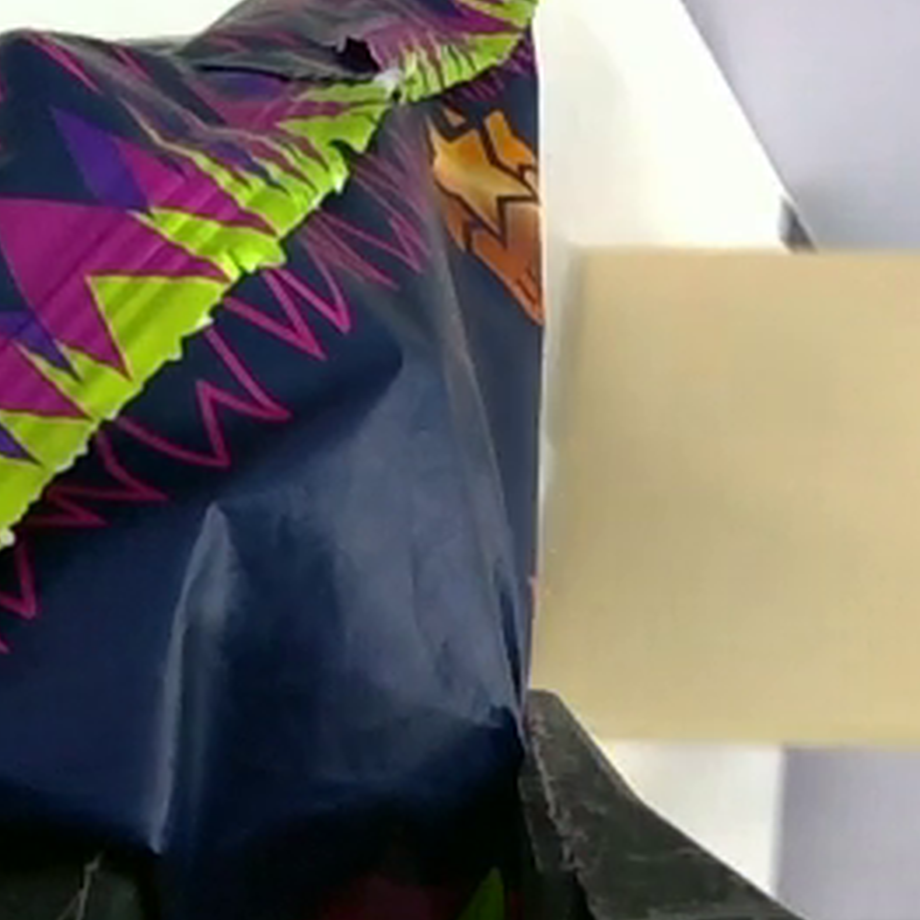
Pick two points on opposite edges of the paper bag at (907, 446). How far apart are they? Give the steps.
Real span: about 19.0 cm
Edge pixels: (898, 743), (913, 257)
Span in the image = sqrt((913 - 898)^2 + (743 - 257)^2) = 486 px
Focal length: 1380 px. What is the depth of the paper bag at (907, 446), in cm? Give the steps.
Depth = focal length * real span / span in the image = 1380 * 19.0 / 486 = 54.0 cm
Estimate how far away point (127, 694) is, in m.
0.095
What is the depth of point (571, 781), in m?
0.111
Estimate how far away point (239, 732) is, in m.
0.102
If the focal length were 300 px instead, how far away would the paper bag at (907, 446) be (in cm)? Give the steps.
Depth = focal length * real span / span in the image = 300 * 19.0 / 486 = 11.7 cm
